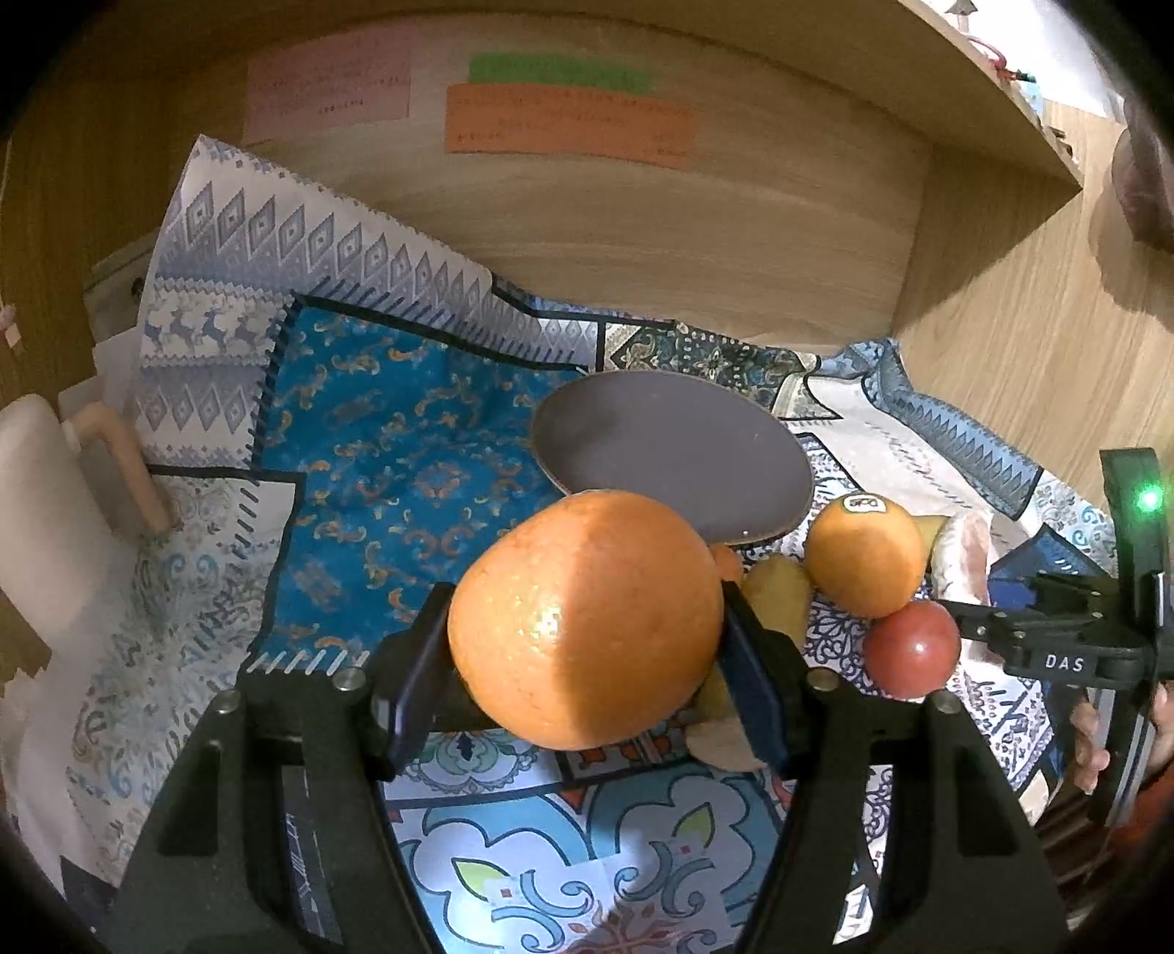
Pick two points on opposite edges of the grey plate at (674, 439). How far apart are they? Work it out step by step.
Actual span ≈ 19.3 cm
Opposite edges: (541, 403), (812, 497)
Apparent span = √((812 - 541)² + (497 - 403)²) = 287 px
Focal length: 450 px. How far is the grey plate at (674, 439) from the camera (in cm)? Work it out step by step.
Distance from the camera = focal length × actual span / apparent span = 450 × 19.3 / 287 = 30.3 cm
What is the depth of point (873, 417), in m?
0.411
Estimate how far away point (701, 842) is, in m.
0.111
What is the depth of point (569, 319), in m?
0.367
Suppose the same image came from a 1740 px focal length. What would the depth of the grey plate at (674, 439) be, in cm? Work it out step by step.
Distance from the camera = focal length × actual span / apparent span = 1740 × 19.3 / 287 = 117.0 cm
